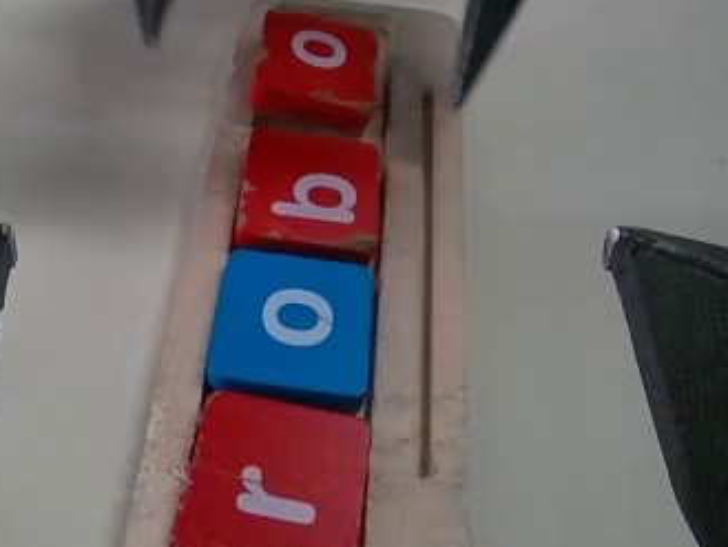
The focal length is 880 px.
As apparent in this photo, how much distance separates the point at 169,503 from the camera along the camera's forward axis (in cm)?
14.9

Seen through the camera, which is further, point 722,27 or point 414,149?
point 722,27

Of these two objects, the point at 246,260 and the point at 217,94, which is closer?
the point at 246,260

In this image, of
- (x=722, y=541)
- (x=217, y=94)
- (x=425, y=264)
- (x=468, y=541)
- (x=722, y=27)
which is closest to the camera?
(x=722, y=541)

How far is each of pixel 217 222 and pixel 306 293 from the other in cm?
3.0

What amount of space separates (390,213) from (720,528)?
0.113 metres

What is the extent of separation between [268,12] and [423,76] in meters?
0.043

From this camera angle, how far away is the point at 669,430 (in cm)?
9.7

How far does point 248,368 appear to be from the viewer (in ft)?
0.529

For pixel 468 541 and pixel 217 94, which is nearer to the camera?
pixel 468 541

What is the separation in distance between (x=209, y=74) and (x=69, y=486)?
0.376ft

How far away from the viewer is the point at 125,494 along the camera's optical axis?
0.155m

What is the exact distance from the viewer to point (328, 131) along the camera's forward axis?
8.20 inches

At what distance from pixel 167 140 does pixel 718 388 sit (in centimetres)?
15.1

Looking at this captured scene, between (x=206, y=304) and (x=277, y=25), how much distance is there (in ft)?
0.271

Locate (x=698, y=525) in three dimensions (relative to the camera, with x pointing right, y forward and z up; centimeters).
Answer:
(3.2, 9.1, -2.4)

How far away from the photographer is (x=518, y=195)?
8.12 inches

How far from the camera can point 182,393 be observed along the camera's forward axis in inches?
6.34

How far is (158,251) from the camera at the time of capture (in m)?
0.188

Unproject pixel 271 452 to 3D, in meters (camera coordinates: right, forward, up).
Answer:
(-0.016, 0.152, -0.031)

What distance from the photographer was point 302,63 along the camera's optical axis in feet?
0.692

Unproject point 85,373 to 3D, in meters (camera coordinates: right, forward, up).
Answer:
(-0.055, 0.168, -0.020)

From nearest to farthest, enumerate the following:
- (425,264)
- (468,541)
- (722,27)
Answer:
1. (468,541)
2. (425,264)
3. (722,27)
